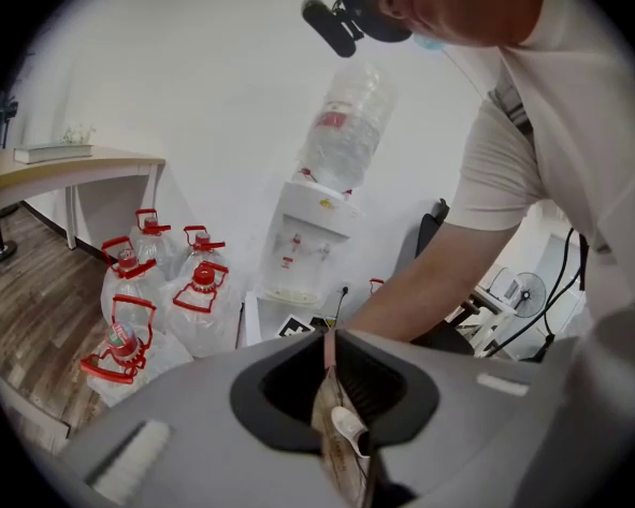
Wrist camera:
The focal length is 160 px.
what is distance of point (235, 153) to the camera
Measure in centimetres.
=> 61.4cm
Let me know the depth of point (316, 124). Measure in centimetres.
=> 47.6cm
Identify whichever of point (317, 251) and point (255, 270) lies farther from the camera.
=> point (255, 270)
